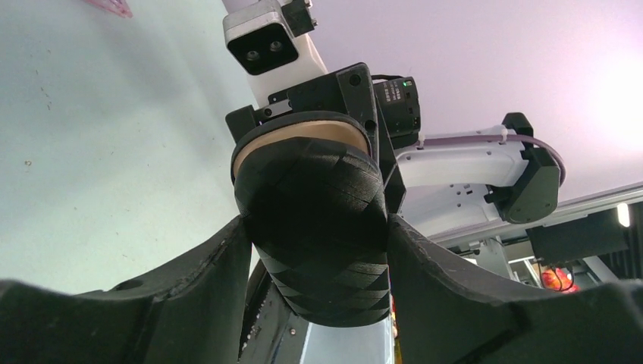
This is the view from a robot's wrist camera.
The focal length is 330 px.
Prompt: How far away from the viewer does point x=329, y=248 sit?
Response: about 13.0cm

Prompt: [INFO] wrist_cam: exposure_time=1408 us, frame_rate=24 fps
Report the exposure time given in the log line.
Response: The exposure time is 1408 us.

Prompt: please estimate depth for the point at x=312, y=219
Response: about 12.4cm

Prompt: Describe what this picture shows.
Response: A wide-angle view past black gripper fingers shows a dark rounded object with a tan part at its top, a pale work surface, and black-and-white robot arm parts.

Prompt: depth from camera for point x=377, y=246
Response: about 13.6cm

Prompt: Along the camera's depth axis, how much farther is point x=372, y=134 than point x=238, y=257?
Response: about 10.4cm

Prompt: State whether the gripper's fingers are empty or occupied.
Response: The fingers appear to be occupied, with a dark rounded object between them.

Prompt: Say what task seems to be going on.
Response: A robot seems to be gripping or handling a dark rounded object over a pale surface.

